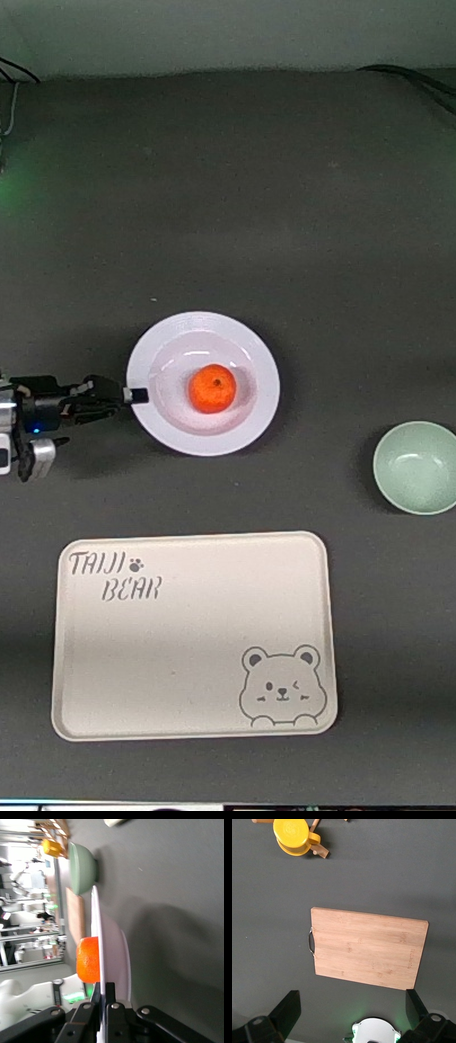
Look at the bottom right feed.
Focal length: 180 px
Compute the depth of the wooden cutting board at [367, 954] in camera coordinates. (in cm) approximately 54.7 centimetres
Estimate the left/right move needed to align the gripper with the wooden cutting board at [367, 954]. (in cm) 1.9 centimetres to the right
